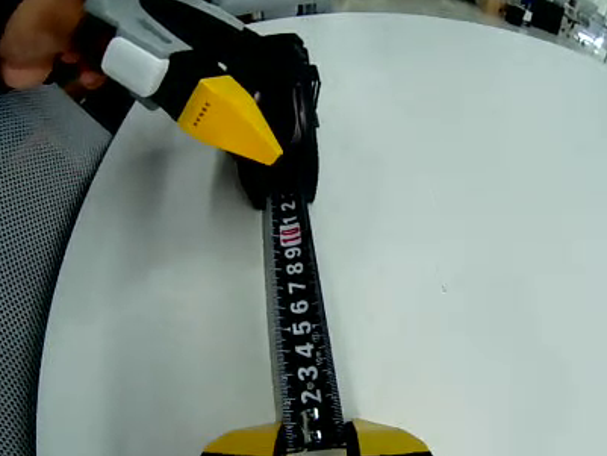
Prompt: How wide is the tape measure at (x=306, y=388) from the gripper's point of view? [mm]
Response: It measures about 22 millimetres.

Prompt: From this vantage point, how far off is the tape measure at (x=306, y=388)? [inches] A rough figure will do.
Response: 5 inches, roughly.

